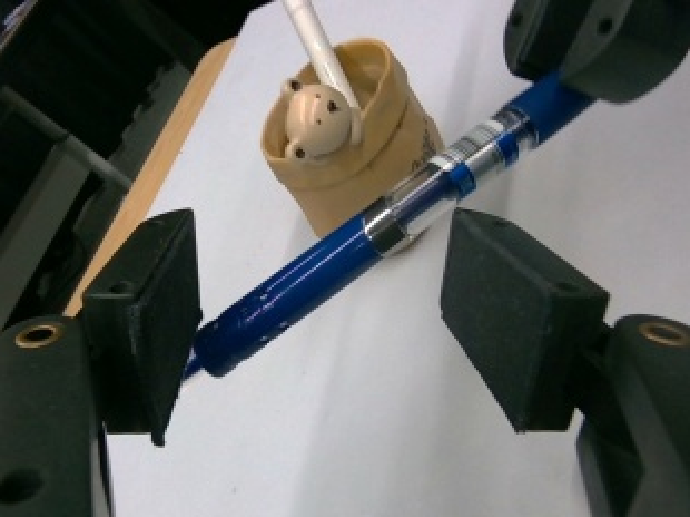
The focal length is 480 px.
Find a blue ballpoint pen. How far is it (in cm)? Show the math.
Pixel: (537, 114)
Endpoints: (368, 210), (397, 250)
Size in pixels = sqrt((397 - 368)^2 + (250 - 210)^2) = 49 px
Physical size ≈ 1.0 cm
Depth = focal length * physical size / size in pixels = 480 * 1.0 / 49 = 9.8 cm
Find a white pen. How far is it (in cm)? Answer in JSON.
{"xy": [310, 32], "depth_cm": 23.4}
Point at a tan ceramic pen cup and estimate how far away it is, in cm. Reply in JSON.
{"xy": [337, 183], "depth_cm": 21.8}
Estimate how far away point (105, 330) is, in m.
0.073
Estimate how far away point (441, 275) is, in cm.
23.4
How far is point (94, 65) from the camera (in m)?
2.292
